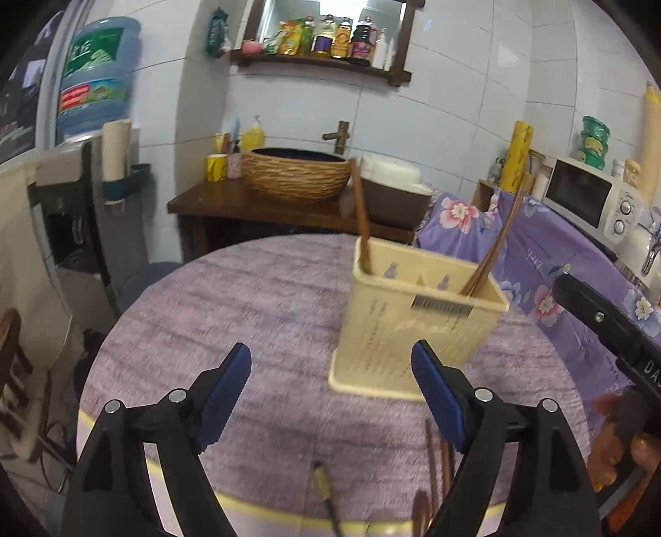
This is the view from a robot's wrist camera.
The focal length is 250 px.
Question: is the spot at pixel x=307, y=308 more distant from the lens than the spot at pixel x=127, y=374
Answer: yes

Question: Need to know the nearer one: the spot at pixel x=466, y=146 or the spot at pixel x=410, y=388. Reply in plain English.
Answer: The spot at pixel x=410, y=388 is closer.

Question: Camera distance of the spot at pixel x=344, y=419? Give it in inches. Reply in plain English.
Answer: Roughly 9.2 inches from the viewpoint.

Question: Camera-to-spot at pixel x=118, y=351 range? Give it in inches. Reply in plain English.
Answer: 8.9 inches, roughly.

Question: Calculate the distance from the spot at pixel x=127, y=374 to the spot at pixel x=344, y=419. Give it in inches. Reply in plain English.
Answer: They're about 10.0 inches apart.

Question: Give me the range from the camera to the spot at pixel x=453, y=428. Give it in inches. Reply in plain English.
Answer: Roughly 2.5 inches from the viewpoint.

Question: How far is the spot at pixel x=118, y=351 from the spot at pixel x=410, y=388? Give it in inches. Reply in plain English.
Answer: Close to 14.2 inches.

